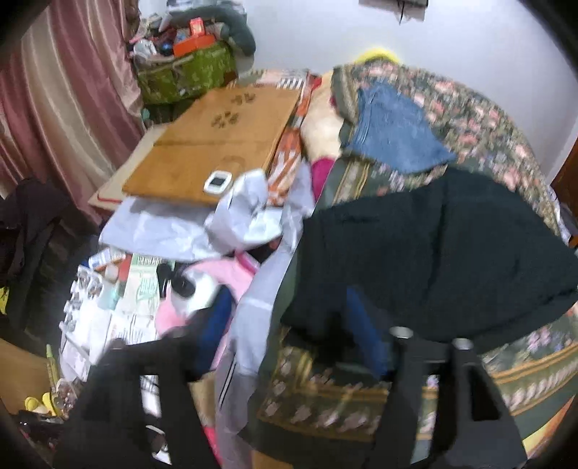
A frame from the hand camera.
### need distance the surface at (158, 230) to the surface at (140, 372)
approximately 44.5 centimetres

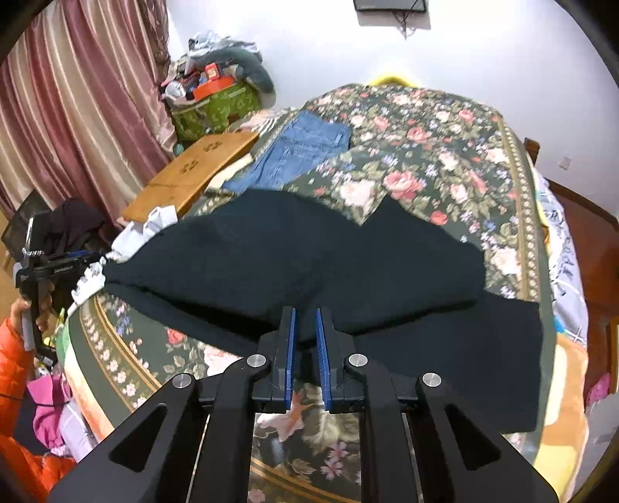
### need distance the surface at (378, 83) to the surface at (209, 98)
approximately 107.0 centimetres

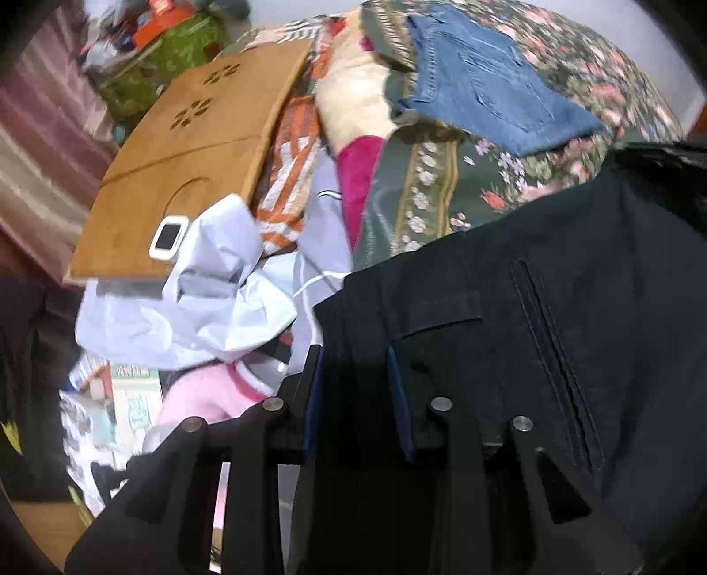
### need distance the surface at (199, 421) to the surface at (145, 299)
approximately 32.6 centimetres

